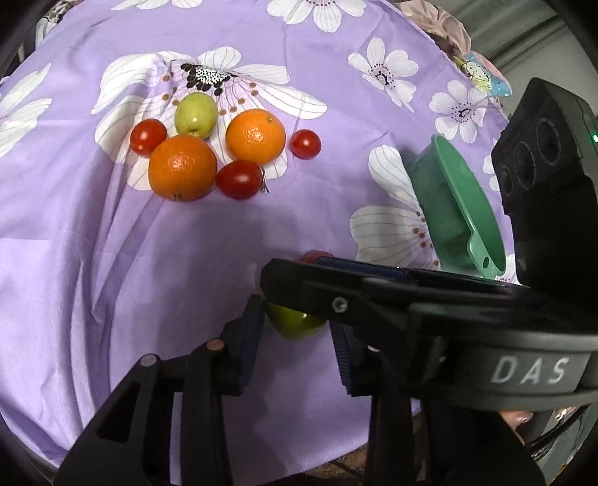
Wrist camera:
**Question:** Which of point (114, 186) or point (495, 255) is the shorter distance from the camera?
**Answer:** point (114, 186)

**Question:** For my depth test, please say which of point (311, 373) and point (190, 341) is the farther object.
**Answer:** point (311, 373)

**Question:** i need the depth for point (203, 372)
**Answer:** 6 centimeters

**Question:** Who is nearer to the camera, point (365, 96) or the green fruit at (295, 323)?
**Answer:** the green fruit at (295, 323)

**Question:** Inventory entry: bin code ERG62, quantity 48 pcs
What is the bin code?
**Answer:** The bin code is ERG62.

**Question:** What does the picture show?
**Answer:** A black gripper reaches over a purple floral cloth with small fruits and tomatoes on it.

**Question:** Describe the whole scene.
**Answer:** A light purple cloth with large white flowers covers the surface, and a cluster of orange, red and green produce sits on it. A green plastic container rests on its side at the right. Black gripper parts, one marked DAS, fill the lower right, with another green item between the jaws.

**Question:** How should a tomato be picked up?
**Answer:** Grip it gently around its sides so the soft skin isn't crushed.

